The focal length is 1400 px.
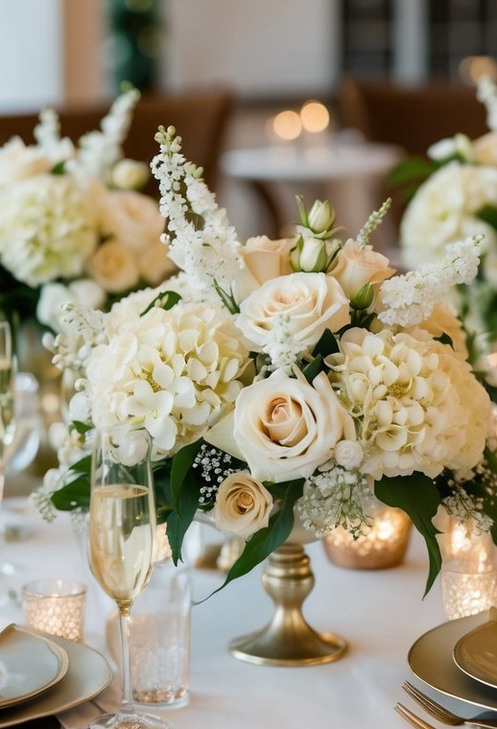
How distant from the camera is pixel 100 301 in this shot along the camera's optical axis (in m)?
1.81

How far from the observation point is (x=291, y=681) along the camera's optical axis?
3.88ft

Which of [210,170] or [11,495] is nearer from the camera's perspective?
[11,495]

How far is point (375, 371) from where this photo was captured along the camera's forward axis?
1.10 metres

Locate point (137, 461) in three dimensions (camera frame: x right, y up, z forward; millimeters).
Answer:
(-82, -72, 1039)

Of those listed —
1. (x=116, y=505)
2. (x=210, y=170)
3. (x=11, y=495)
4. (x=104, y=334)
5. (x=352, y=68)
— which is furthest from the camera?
(x=352, y=68)

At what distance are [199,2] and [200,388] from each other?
340 inches

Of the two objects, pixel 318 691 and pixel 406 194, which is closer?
pixel 318 691

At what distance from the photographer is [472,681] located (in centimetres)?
113

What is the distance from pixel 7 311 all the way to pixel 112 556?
0.85m

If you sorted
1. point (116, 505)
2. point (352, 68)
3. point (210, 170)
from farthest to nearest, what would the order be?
point (352, 68) > point (210, 170) > point (116, 505)

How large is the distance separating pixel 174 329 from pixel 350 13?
8788 millimetres

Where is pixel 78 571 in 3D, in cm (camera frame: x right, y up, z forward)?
(-18, -22, 148)

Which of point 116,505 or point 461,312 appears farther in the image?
point 461,312

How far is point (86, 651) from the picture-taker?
1177 mm

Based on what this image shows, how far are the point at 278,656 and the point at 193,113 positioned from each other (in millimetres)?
2564

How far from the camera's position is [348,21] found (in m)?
9.56

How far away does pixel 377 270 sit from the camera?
46.7 inches

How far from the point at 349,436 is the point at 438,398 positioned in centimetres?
8

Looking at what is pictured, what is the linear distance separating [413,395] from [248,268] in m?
0.19

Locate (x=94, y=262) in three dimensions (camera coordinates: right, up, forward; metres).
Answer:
(-0.20, 0.13, 1.81)

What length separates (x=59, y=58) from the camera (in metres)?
6.33

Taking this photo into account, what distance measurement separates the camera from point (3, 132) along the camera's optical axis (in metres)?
3.09
